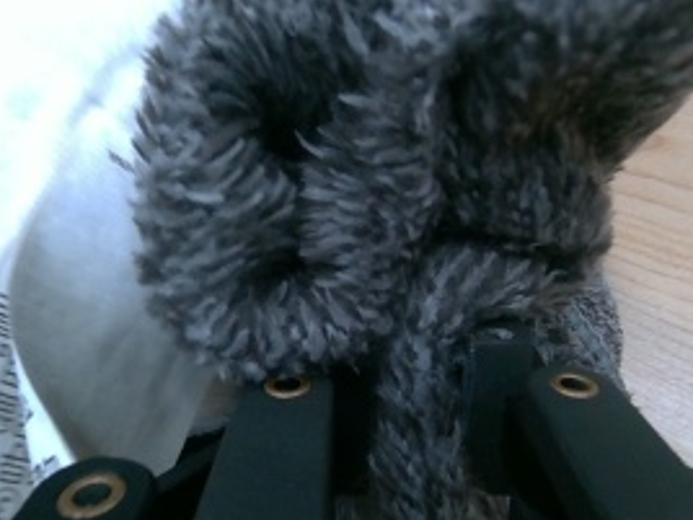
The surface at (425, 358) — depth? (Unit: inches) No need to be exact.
Its depth is about 3 inches.
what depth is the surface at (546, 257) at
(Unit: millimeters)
I'd estimate 81 millimeters.
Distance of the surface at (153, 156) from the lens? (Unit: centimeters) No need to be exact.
Its depth is about 8 centimeters.
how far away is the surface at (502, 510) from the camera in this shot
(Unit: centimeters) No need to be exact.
It's 8 centimeters away.
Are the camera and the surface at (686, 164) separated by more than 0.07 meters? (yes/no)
yes
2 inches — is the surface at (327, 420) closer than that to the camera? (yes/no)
no
